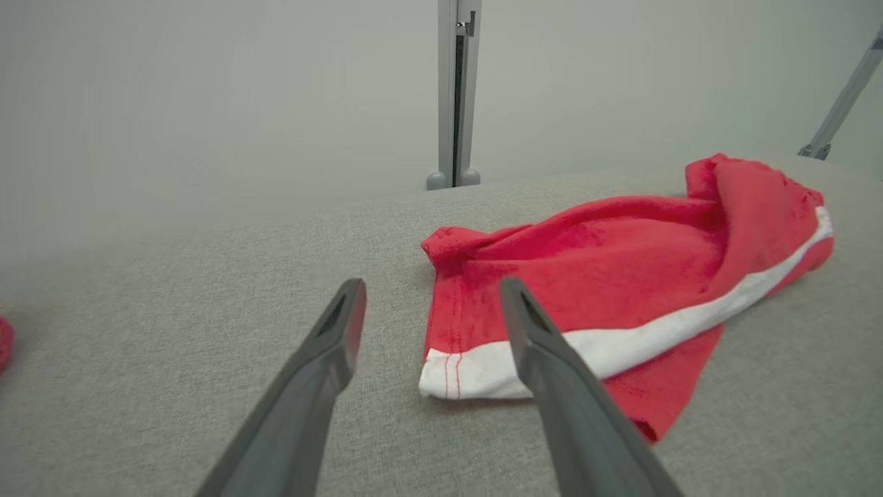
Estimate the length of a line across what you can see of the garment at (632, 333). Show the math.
Real span: about 13.7 cm
Edges: (597, 200), (660, 438)
Span in pixels = sqrt((660 - 597)^2 + (438 - 200)^2) = 246 px
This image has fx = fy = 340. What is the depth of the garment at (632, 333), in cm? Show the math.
Depth = focal length * real span / span in pixels = 340 * 13.7 / 246 = 18.9 cm
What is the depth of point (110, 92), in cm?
46.4
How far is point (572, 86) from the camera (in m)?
0.638
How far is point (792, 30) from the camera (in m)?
0.664
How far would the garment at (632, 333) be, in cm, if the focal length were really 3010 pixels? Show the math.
Depth = focal length * real span / span in pixels = 3010 * 13.7 / 246 = 167.6 cm
